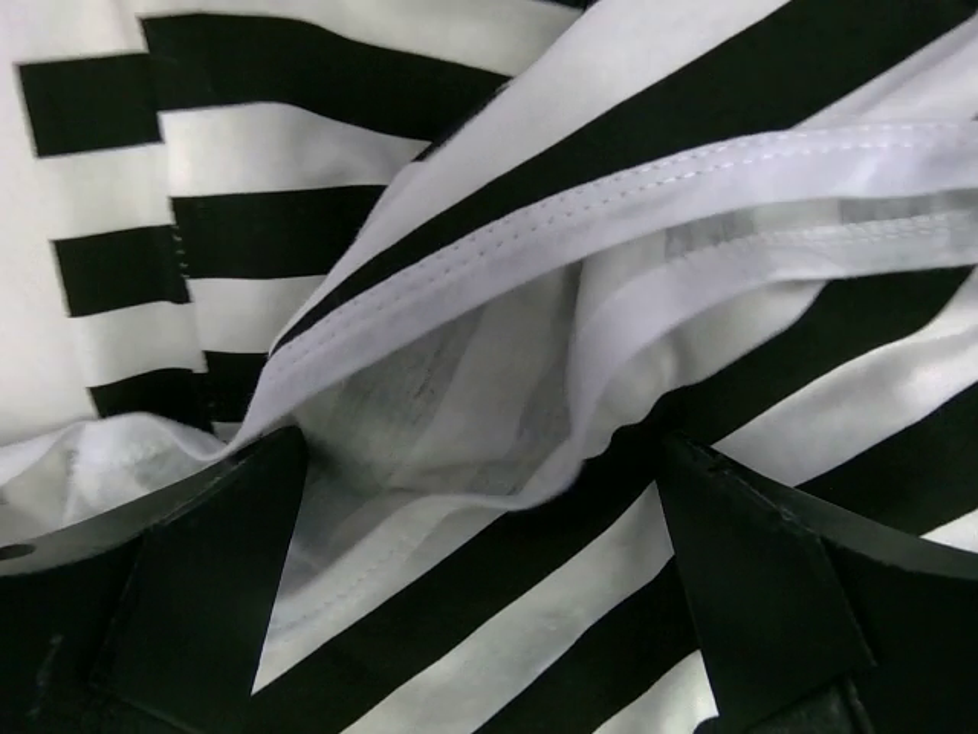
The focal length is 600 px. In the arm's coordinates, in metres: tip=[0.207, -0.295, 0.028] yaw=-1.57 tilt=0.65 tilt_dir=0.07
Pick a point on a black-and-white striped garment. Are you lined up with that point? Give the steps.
Black-and-white striped garment: pixel (521, 314)
Going straight down, the gripper lands at: (483, 449)
Error right in the image ~ 0.008 m
Error up in the image ~ 0.036 m
Image right, in the arm's axes = (cos(yaw), sin(yaw)) = (cos(-1.57), sin(-1.57)) = (0.001, -1.000)
Image up, in the arm's axes = (-sin(yaw), cos(yaw)) = (1.000, 0.001)
Move = error right * image right + error up * image up = 0.008 * (0.001, -1.000) + 0.036 * (1.000, 0.001) = (0.036, -0.008) m
Target = tip + move = (0.207, -0.295) + (0.036, -0.008) = (0.243, -0.303) m
Distance to move = sqrt(0.036**2 + (-0.008)**2) = 0.037 m
Lined up (within 0.02 m)? 0.037 >= 0.02, so no
